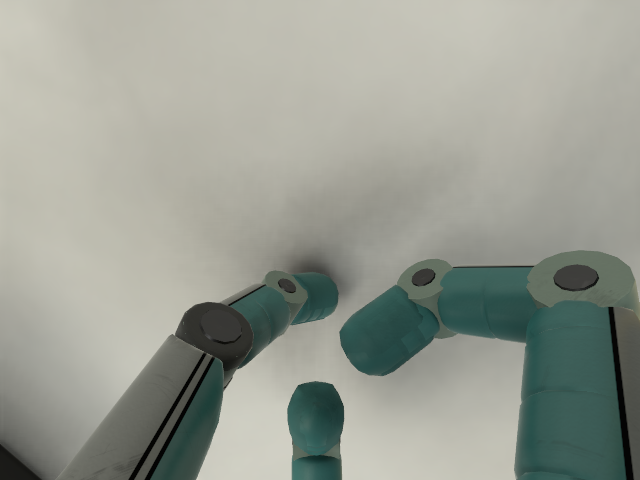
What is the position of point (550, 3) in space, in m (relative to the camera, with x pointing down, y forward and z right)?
(-0.069, 0.097, 0.067)

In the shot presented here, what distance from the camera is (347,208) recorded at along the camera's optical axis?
0.124 m

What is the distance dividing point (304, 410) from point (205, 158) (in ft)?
0.286

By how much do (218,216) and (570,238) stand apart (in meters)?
0.137

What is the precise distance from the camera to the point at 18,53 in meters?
0.099

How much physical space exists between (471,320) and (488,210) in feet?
0.202

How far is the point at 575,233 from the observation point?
0.432ft

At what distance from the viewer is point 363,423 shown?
0.181 m

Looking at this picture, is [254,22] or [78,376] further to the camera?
[78,376]

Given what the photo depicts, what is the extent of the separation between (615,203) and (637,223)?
1.5 centimetres

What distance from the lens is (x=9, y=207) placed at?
12.0 centimetres

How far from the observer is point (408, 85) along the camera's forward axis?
10.6 centimetres

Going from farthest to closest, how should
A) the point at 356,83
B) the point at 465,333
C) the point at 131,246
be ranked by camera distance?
the point at 131,246 → the point at 356,83 → the point at 465,333

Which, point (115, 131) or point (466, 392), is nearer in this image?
point (115, 131)

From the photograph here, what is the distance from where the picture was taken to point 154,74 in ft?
0.335

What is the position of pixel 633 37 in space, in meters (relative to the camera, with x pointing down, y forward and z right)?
(-0.061, 0.102, 0.095)

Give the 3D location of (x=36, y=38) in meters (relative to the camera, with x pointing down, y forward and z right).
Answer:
(-0.058, 0.097, -0.082)

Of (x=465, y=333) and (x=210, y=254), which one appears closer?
(x=465, y=333)

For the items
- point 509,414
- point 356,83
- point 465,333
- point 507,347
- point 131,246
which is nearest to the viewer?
point 465,333

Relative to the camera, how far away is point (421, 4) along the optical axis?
9.6cm

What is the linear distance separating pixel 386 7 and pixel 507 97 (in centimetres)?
4.8

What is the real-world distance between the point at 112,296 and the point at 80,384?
5.9 cm

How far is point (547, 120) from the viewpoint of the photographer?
0.112m
